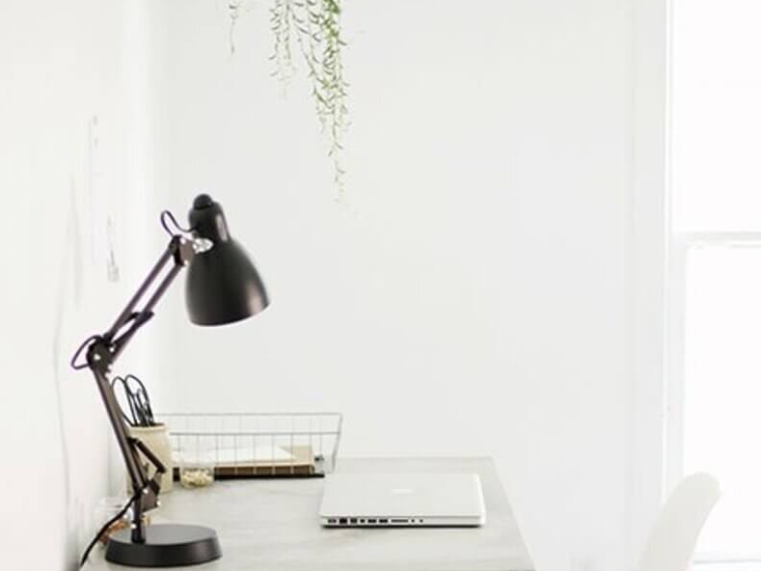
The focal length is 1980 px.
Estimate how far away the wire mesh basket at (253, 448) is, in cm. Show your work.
Opposite edges: (169, 448), (341, 442)
Physical size across the view ≈ 35.2 cm
Apparent size = sqrt((341 - 169)^2 + (448 - 442)^2) = 172 px
Depth = focal length * physical size / apparent size = 1980 * 35.2 / 172 = 405.2 cm
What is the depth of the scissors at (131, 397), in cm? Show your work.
Opposite edges: (125, 375), (144, 427)
Physical size across the view ≈ 9.5 cm
Apparent size = sqrt((144 - 125)^2 + (427 - 375)^2) = 55 px
Depth = focal length * physical size / apparent size = 1980 * 9.5 / 55 = 342.0 cm
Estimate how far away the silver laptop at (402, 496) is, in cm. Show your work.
Opposite edges: (321, 499), (484, 499)
Physical size across the view ≈ 25.8 cm
Apparent size = 484 - 321 = 163 px
Depth = focal length * physical size / apparent size = 1980 * 25.8 / 163 = 313.4 cm
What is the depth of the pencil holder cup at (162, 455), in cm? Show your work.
Opposite edges: (143, 426), (167, 493)
Physical size across the view ≈ 12.0 cm
Apparent size = sqrt((167 - 143)^2 + (493 - 426)^2) = 71 px
Depth = focal length * physical size / apparent size = 1980 * 12.0 / 71 = 334.6 cm
